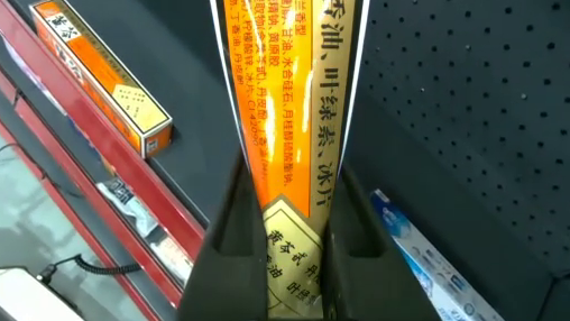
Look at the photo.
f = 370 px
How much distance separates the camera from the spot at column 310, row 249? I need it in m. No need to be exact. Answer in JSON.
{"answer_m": 0.09}

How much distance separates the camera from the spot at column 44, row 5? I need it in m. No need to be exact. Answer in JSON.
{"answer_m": 0.37}

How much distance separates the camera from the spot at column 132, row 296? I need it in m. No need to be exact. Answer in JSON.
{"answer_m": 1.10}

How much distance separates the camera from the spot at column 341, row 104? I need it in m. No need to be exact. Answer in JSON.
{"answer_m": 0.08}

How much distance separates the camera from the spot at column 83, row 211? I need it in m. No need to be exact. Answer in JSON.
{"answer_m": 1.12}

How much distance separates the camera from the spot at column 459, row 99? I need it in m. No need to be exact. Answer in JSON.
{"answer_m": 0.45}

